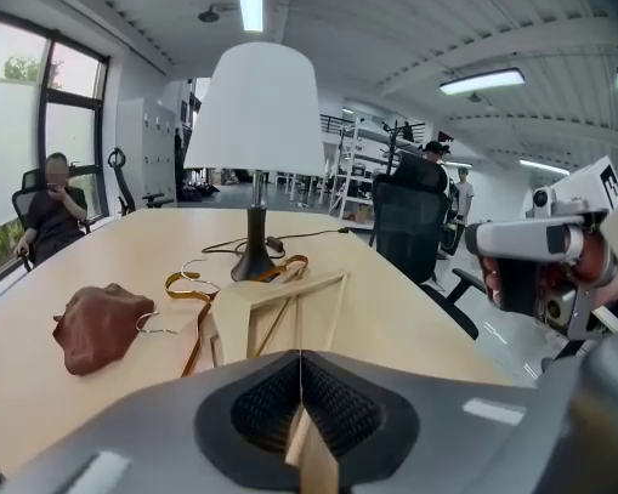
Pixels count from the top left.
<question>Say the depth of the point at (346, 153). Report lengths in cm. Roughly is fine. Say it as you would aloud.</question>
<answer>Three hundred fourteen centimetres.</answer>
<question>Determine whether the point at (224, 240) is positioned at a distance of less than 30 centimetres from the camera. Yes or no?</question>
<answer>No.</answer>
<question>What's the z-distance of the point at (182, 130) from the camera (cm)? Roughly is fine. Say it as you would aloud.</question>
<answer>Two hundred sixty-three centimetres.</answer>
